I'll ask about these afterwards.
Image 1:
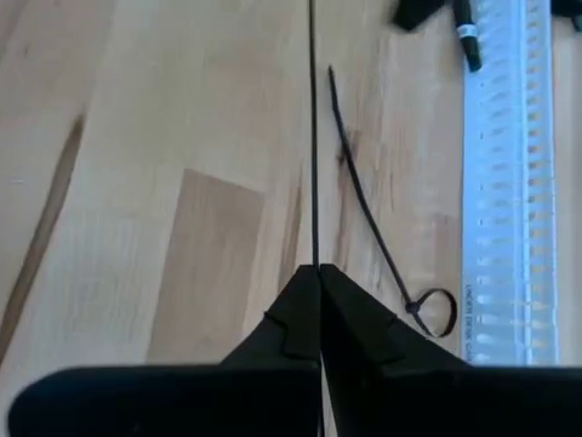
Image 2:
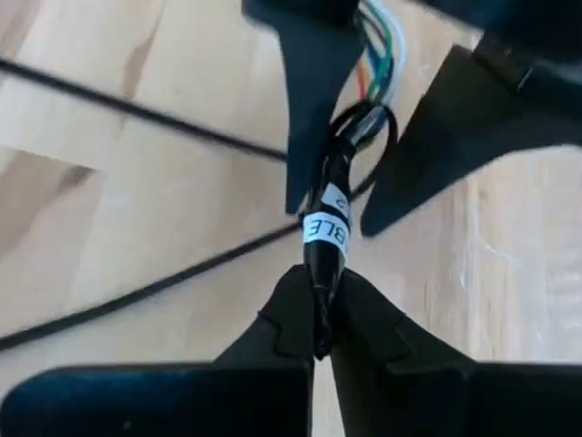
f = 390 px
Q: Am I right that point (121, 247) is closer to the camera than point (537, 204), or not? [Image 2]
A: Yes.
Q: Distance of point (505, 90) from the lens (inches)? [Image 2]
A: 4.5 inches.
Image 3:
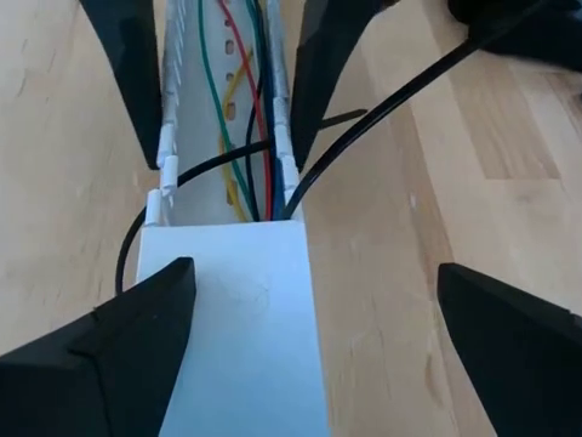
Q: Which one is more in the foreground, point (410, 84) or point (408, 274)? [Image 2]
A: Point (408, 274).
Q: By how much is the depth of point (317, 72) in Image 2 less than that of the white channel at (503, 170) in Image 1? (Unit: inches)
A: 7.6 inches.
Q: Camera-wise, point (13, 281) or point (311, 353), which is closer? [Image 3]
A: Point (311, 353).
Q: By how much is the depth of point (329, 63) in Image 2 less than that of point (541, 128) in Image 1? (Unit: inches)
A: 7.7 inches.
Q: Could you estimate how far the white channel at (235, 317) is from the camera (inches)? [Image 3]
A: 3.7 inches.
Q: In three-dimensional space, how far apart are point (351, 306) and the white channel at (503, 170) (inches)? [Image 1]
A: 10.7 inches.
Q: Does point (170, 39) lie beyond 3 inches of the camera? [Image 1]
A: Yes.
